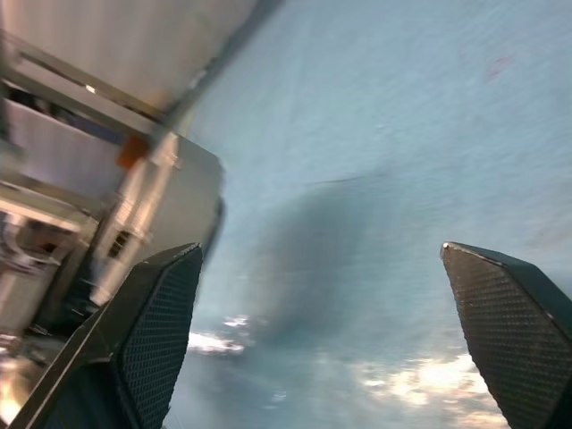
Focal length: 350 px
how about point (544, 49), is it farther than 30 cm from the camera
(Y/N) N.
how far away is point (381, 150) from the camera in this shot 23.9 cm.
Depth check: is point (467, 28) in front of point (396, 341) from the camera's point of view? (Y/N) N.
